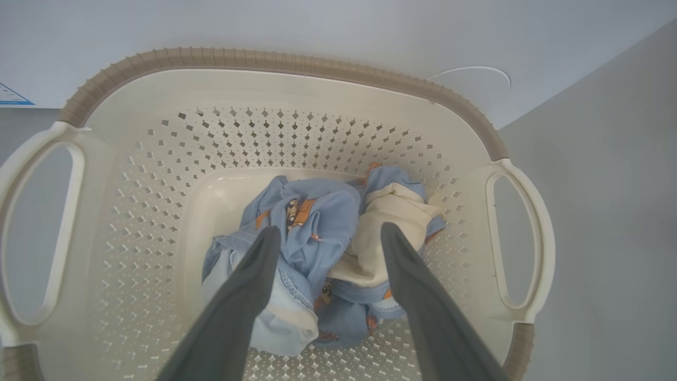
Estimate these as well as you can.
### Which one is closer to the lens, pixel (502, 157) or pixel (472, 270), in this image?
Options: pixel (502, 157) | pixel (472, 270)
pixel (502, 157)

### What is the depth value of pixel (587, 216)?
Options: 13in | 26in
13in

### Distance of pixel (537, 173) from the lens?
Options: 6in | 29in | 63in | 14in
14in

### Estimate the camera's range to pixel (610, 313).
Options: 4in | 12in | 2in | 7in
12in

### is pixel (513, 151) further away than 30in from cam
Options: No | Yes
No

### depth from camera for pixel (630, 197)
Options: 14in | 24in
14in

